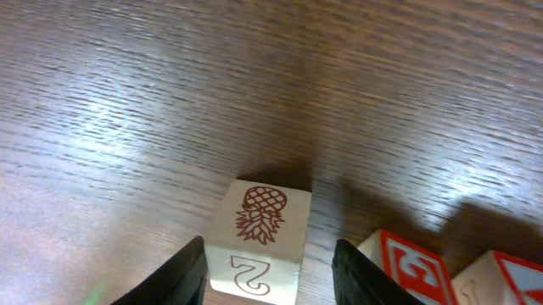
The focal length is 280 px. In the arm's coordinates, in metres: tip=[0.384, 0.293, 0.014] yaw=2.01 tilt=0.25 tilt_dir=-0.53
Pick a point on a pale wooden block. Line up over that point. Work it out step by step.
Pale wooden block: pixel (255, 237)
Spot straight below the gripper: (268, 252)
Error right in the image: about -0.003 m
Error up in the image: about 0.015 m
Image right, in the arm's axes = (cos(yaw), sin(yaw)) = (cos(2.01), sin(2.01)) = (-0.425, 0.905)
Image up, in the arm's axes = (-sin(yaw), cos(yaw)) = (-0.905, -0.425)
Move = error right * image right + error up * image up = -0.003 * (-0.425, 0.905) + 0.015 * (-0.905, -0.425) = (-0.012, -0.009) m
Goal = tip + move = (0.384, 0.293) + (-0.012, -0.009) = (0.372, 0.284) m
Length of the move = sqrt((-0.012)^2 + (-0.009)^2) = 0.015 m
Lined up to begin with (within 0.02 m)? 0.015 < 0.02, so yes
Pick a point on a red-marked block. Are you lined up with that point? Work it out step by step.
Red-marked block: pixel (501, 280)
Spot straight below the gripper: (268, 252)
Error right in the image: about 0.076 m
Error up in the image: about -0.003 m
Image right, in the arm's axes = (cos(yaw), sin(yaw)) = (cos(2.01), sin(2.01)) = (-0.425, 0.905)
Image up, in the arm's axes = (-sin(yaw), cos(yaw)) = (-0.905, -0.425)
Move = error right * image right + error up * image up = 0.076 * (-0.425, 0.905) + (-0.003) * (-0.905, -0.425) = (-0.030, 0.070) m
Goal = tip + move = (0.384, 0.293) + (-0.030, 0.070) = (0.354, 0.363) m
Length of the move = sqrt((-0.030)^2 + 0.070^2) = 0.076 m
Lined up (within 0.02 m)? 0.076 >= 0.02, so no
